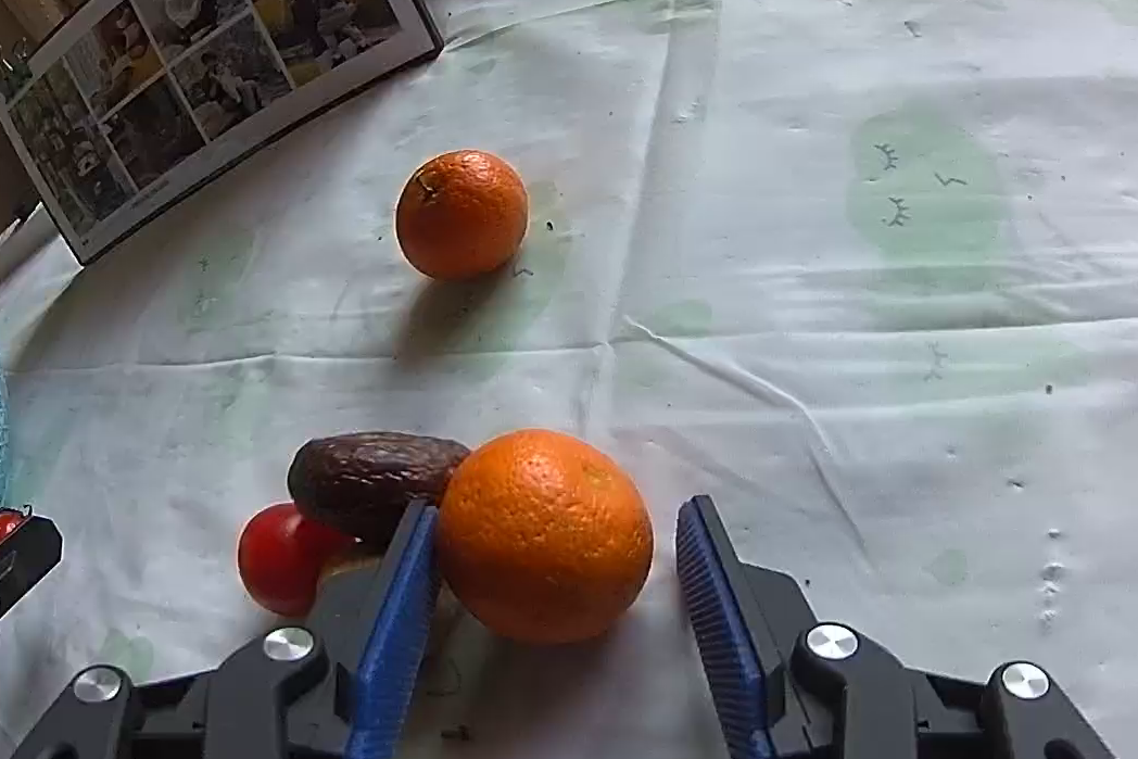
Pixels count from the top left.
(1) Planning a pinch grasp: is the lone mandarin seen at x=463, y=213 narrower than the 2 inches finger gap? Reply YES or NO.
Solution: YES
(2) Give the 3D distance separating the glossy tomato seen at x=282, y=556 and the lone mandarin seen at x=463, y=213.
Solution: 3.9 inches
